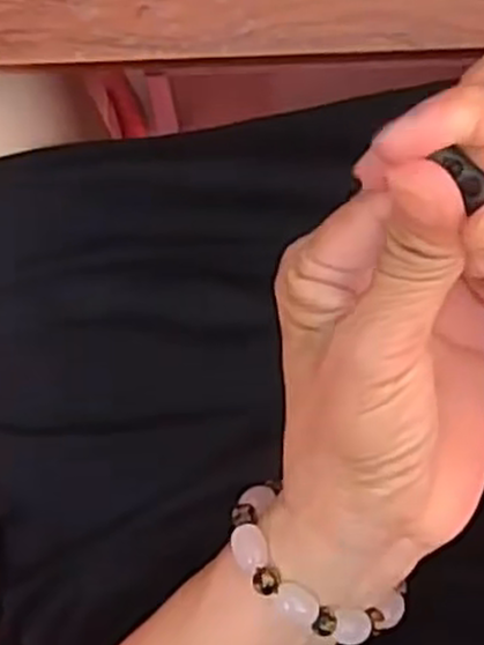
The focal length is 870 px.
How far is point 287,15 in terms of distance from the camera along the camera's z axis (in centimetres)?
29.3

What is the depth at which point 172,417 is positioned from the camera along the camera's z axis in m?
0.408

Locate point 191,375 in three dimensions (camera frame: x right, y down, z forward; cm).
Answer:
(-2.3, 2.4, 41.2)

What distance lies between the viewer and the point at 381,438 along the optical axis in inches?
8.85

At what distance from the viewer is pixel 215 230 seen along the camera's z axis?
1.383 ft

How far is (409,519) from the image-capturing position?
241mm

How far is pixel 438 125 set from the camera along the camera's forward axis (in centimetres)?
20.2

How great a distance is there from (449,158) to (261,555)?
12.7cm

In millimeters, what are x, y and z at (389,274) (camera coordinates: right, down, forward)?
(38, -12, 218)

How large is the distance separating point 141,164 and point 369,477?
0.760ft

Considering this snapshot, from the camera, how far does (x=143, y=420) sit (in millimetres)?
405

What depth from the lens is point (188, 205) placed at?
41.9cm

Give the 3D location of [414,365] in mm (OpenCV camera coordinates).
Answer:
(44, 11, 222)

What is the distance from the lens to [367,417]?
223mm

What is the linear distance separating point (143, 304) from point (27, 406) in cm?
7.0
